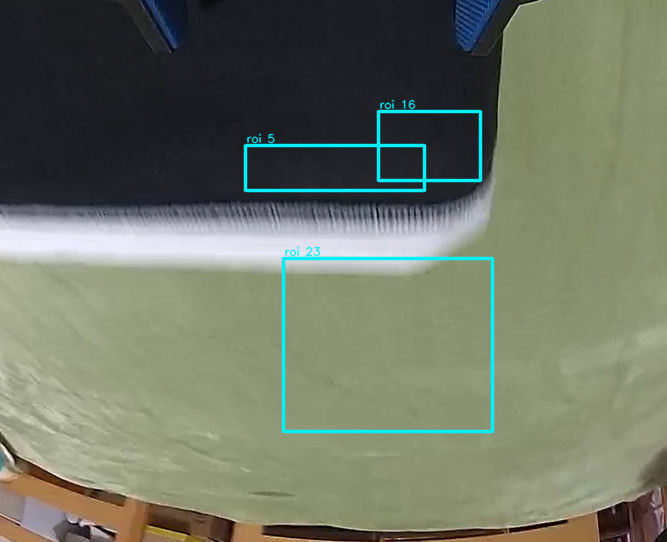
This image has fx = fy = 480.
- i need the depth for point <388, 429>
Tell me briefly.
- It's roughly 18.7 inches from the lens.
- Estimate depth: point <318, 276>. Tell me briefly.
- Point <318, 276> sits about 11.5 inches away.
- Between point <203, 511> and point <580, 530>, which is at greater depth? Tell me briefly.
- That would be point <203, 511>.
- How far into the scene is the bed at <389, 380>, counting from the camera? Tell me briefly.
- Estimated at 15.4 inches.
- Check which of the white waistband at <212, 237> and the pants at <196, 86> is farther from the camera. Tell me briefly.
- The white waistband is the more distant one.
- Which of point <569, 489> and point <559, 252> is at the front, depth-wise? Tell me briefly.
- Should be point <559, 252>.
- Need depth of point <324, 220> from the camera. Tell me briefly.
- That's 6.9 inches.
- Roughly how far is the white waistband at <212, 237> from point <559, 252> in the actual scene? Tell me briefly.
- roughly 7.8 inches
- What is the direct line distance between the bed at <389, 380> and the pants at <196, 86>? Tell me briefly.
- That's roughly 12.1 inches.
